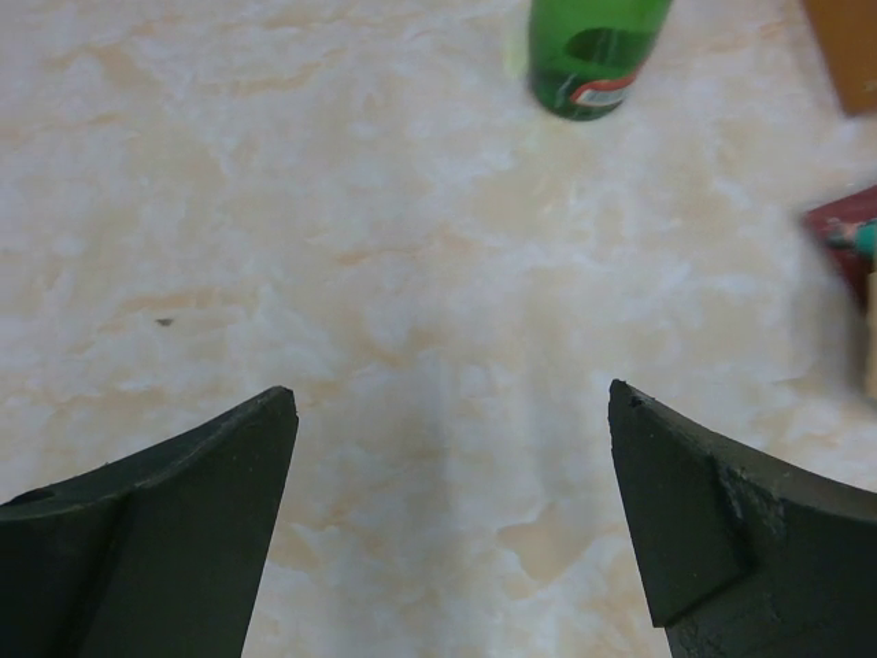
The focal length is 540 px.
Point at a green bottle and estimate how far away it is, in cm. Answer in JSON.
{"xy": [589, 44], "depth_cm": 25.7}
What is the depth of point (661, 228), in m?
0.29
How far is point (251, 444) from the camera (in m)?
0.12
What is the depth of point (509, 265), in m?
0.28
